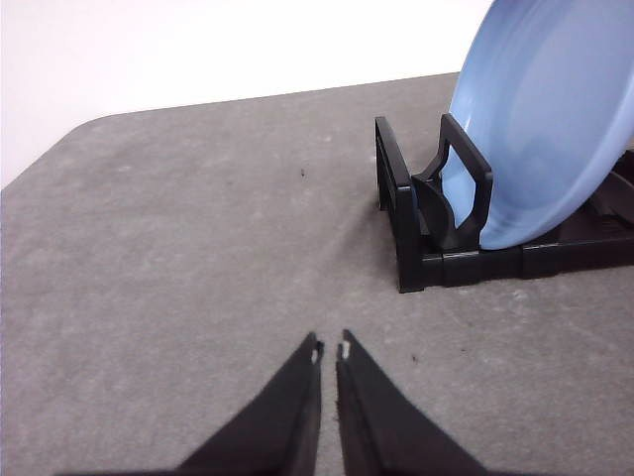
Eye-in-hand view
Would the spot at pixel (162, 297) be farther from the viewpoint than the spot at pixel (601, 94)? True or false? true
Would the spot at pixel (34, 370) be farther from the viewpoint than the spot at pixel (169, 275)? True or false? false
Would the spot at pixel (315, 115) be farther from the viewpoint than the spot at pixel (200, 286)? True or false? true
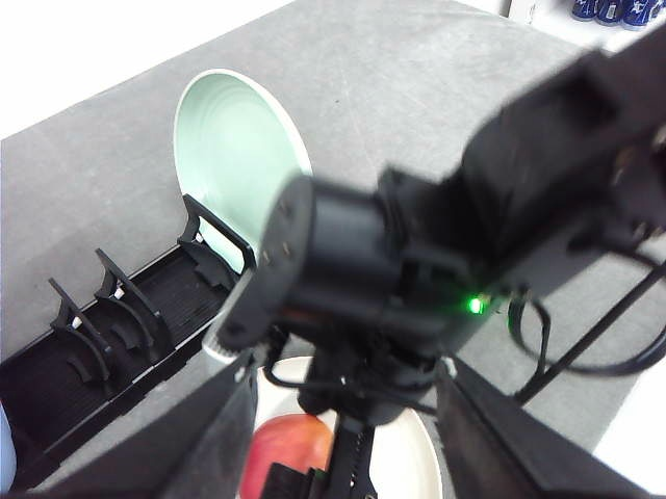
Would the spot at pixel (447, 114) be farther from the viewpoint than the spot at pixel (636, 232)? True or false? true
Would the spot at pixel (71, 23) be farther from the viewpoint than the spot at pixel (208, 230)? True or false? true
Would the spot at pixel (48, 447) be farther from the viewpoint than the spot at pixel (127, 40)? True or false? false
